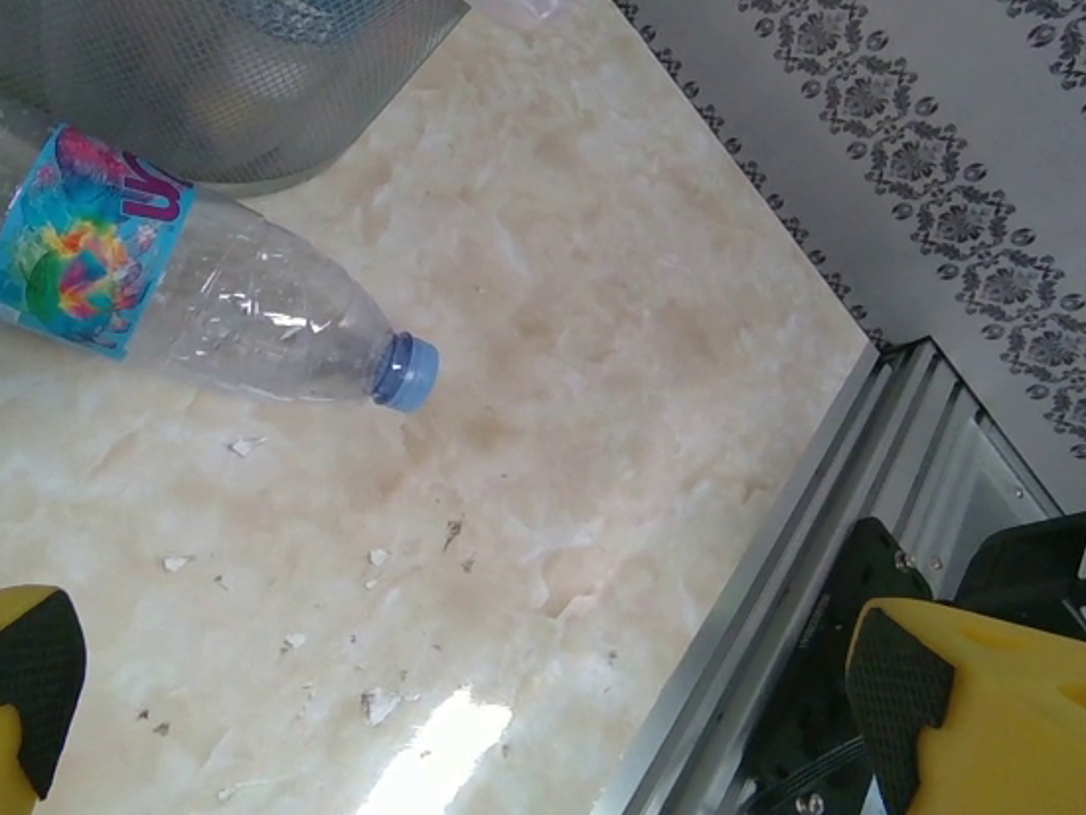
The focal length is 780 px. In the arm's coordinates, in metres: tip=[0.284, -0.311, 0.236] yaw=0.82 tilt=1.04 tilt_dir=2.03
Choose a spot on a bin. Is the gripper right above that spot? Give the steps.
Bin: pixel (137, 48)
Going straight down, the gripper lands at: (127, 705)
Error right in the picture ≈ -0.051 m
Error up in the picture ≈ 0.197 m
Picture right, in the arm's axes = (cos(yaw), sin(yaw)) = (cos(0.82), sin(0.82)) = (0.682, 0.731)
Picture up, in the arm's axes = (-sin(yaw), cos(yaw)) = (-0.731, 0.682)
Move = error right × picture right + error up × picture up = -0.051 × (0.682, 0.731) + 0.197 × (-0.731, 0.682) = (-0.179, 0.097) m
New position = tip + move = (0.284, -0.311) + (-0.179, 0.097) = (0.105, -0.214) m
Length of the move = √((-0.179)² + 0.097²) = 0.204 m
Lined up (within 0.02 m)? 0.204 ≥ 0.02, so no
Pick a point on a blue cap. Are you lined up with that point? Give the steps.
Blue cap: pixel (407, 373)
Going straight down, the gripper lands at: (127, 705)
Error right in the picture ≈ 0.076 m
Error up in the picture ≈ 0.124 m
Picture right, in the arm's axes = (cos(yaw), sin(yaw)) = (cos(0.82), sin(0.82)) = (0.682, 0.731)
Picture up, in the arm's axes = (-sin(yaw), cos(yaw)) = (-0.731, 0.682)
Move = error right × picture right + error up × picture up = 0.076 × (0.682, 0.731) + 0.124 × (-0.731, 0.682) = (-0.039, 0.140) m
New position = tip + move = (0.284, -0.311) + (-0.039, 0.140) = (0.245, -0.171) m
Length of the move = √((-0.039)² + 0.140²) = 0.145 m
Lined up (within 0.02 m)? 0.145 ≥ 0.02, so no
